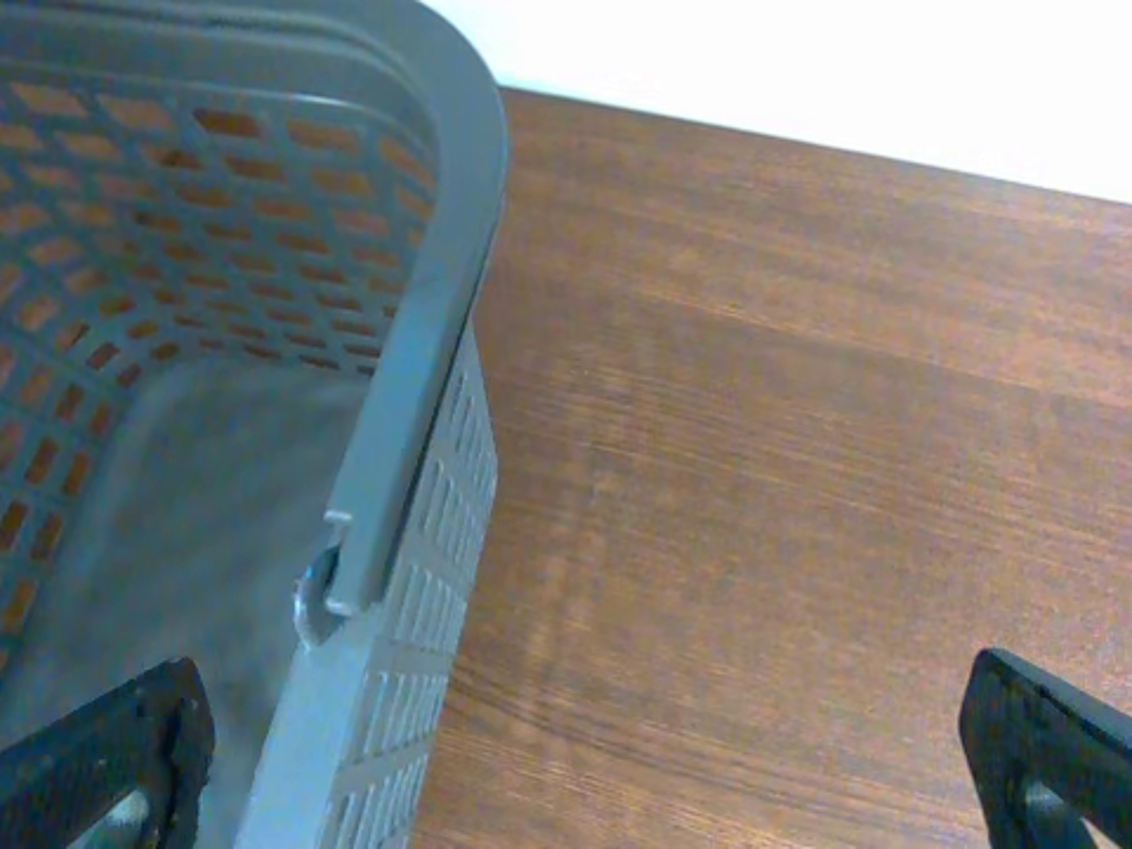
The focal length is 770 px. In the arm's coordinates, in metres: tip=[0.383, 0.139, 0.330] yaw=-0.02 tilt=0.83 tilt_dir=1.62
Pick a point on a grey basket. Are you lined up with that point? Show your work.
Grey basket: pixel (168, 189)
Spot straight below the gripper: (635, 720)
Error right in the picture ~ -0.190 m
Error up in the picture ~ 0.202 m
Picture right, in the arm's axes = (cos(yaw), sin(yaw)) = (cos(-0.02), sin(-0.02)) = (1.000, -0.020)
Picture up, in the arm's axes = (-sin(yaw), cos(yaw)) = (0.020, 1.000)
Move = error right * picture right + error up * picture up = -0.190 * (1.000, -0.020) + 0.202 * (0.020, 1.000) = (-0.186, 0.206) m
Target = tip + move = (0.383, 0.139) + (-0.186, 0.206) = (0.197, 0.345) m
Length of the move = sqrt((-0.186)**2 + 0.206**2) = 0.278 m
Lined up (within 0.02 m)? 0.278 >= 0.02, so no
